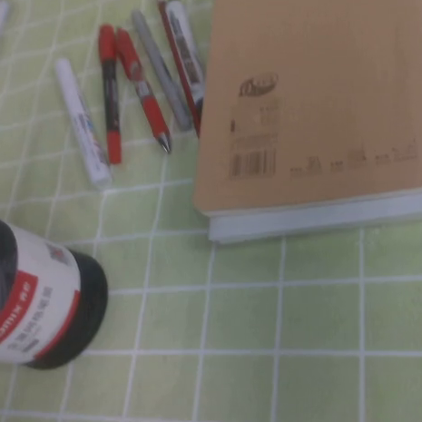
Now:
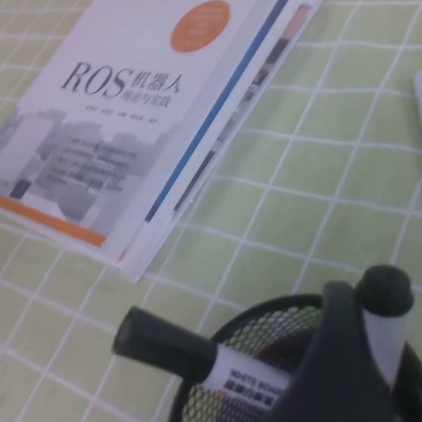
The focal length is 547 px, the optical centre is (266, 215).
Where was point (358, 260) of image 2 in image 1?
[39, 194]
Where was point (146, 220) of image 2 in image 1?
out of view
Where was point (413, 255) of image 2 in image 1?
[69, 177]
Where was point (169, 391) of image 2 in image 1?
out of view
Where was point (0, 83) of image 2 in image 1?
out of view
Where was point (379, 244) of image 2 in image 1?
[50, 179]
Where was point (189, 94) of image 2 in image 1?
out of view
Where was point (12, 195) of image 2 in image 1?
out of view
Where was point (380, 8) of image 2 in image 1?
[37, 26]
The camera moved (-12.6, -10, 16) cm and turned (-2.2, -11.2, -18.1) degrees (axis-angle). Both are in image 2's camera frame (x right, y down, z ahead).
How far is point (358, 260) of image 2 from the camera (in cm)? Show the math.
Same point in image 1: (39, 194)
Lens distortion: small
With the camera's turn undone = (39, 194) rotated by (2.2, 11.2, 18.1) degrees = (174, 125)
Parallax in x = 174 - 358 = -184 px
Pixels from centre = 174 - 266 = -92 px
Depth = (focal length * move right - pixels from centre * move ahead) / parallax = (547 * (-12.6) - (-92) * 16) / (-184) = (-6892.2 - (-1472)) / (-184) = -5420.2 / (-184) = 29.5 cm
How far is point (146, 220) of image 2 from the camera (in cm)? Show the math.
Same point in image 1: out of view, so can't triangulate
Estimated depth ≈ 35.8 cm
